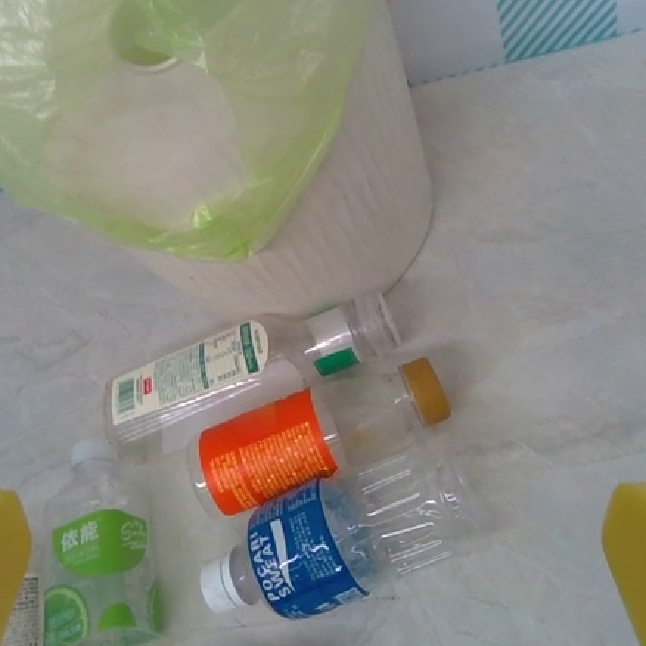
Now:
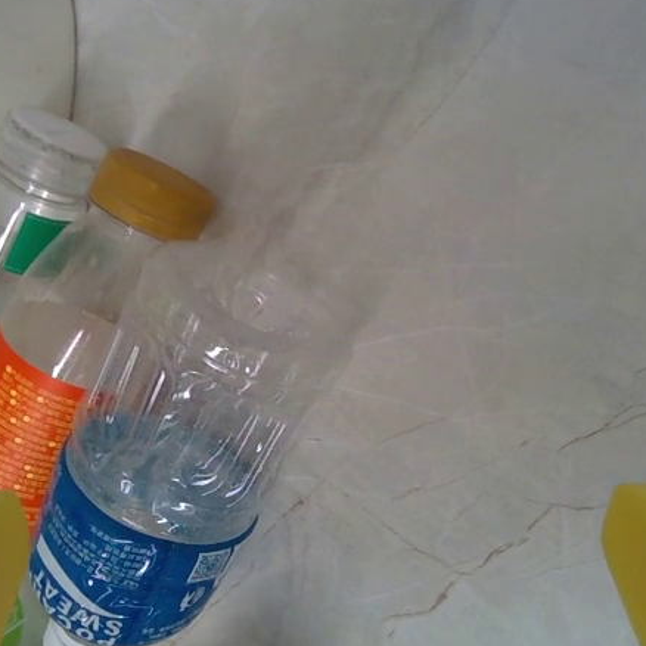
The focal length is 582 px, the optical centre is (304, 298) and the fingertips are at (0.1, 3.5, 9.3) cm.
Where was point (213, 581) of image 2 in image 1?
[339, 606]
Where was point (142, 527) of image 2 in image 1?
[342, 553]
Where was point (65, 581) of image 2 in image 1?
[282, 551]
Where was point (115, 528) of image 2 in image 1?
[331, 544]
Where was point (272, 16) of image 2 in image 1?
[535, 351]
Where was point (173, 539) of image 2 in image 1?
[350, 570]
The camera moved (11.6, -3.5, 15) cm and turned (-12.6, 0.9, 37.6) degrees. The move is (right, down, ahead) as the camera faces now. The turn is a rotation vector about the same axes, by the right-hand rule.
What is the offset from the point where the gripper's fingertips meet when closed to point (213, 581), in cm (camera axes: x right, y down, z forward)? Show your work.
Same point in image 1: (339, 606)
Lens distortion: small
Corrected for the turn = (339, 606) rotated by (12.6, -0.9, -37.6) degrees = (456, 391)
Disparity in x = 456 − 213 = 243 px
Pixels from centre = 456 − 304 = 152 px
Depth = (focal length × move right − pixels from centre × move ahead) / disparity = (582 × 11.6 − 152 × 15) / 243 = (6751.2 − 2280) / 243 = 4471.2 / 243 = 18.4 cm
Right of the camera = (x − centre x) × depth / focal length = (213 − 304) × 18.4 / 582 = -2.9 cm
Down from the camera = (y − centre y) × depth / focal length = (581 − 298) × 18.4 / 582 = 8.9 cm
From the fingertips = (right, down, depth) − fingertips = (-2.9, 8.9, 18.4) − (0.1, 3.5, 9.3) = (-3.0, 5.4, 9.1) cm
If I closed now, would that point be between the fingertips? no
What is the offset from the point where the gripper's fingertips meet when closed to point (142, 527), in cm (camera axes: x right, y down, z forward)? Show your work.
Same point in image 1: (342, 553)
Lens distortion: small
Corrected for the turn = (342, 553) rotated by (12.6, -0.9, -37.6) degrees = (431, 353)
Disparity in x = 431 − 142 = 289 px
Pixels from centre = 431 − 304 = 127 px
Depth = (focal length × move right − pixels from centre × move ahead) / disparity = (582 × 11.6 − 127 × 15) / 289 = (6751.2 − 1905) / 289 = 4846.2 / 289 = 16.8 cm
Right of the camera = (x − centre x) × depth / focal length = (142 − 304) × 16.8 / 582 = -4.7 cm
Down from the camera = (y − centre y) × depth / focal length = (527 − 298) × 16.8 / 582 = 6.6 cm
From the fingertips = (right, down, depth) − fingertips = (-4.7, 6.6, 16.8) − (0.1, 3.5, 9.3) = (-4.8, 3.1, 7.5) cm
If I closed now, would that point be between the fingertips? no
